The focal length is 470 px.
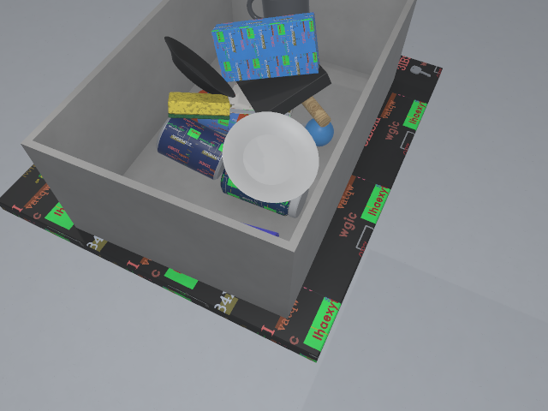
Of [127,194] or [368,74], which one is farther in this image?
[368,74]

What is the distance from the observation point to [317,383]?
1576mm

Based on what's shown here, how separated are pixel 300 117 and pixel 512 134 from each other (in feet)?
5.468

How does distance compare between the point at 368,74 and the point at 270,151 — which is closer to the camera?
the point at 270,151

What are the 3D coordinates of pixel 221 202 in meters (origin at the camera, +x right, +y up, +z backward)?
(-0.095, 0.005, -0.840)

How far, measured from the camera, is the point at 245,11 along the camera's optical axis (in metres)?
1.041

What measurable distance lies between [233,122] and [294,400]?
1054mm

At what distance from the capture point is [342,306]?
5.666ft

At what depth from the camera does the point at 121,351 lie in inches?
64.03

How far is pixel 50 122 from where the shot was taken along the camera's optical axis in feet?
2.133

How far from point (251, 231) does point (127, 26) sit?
2.459 meters

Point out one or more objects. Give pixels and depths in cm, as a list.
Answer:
- can (193, 145): 73.4 cm
- plate (271, 157): 76.3 cm
- box (267, 47): 80.2 cm
- ball (320, 133): 87.3 cm

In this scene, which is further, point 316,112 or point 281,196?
point 316,112

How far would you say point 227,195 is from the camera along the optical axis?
849 millimetres

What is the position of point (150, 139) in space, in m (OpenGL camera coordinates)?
(-0.244, 0.131, -0.917)

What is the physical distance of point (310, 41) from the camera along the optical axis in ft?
2.576

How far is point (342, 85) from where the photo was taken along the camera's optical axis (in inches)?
39.95

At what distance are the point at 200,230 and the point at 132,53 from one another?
1.167 feet
